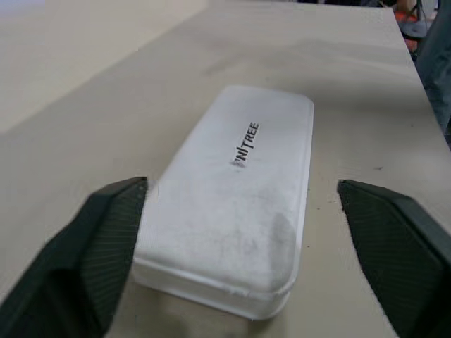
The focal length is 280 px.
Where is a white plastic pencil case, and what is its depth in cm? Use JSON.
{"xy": [218, 246], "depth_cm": 11.9}
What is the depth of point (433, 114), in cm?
25.7
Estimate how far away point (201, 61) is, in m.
0.343
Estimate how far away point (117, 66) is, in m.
0.333
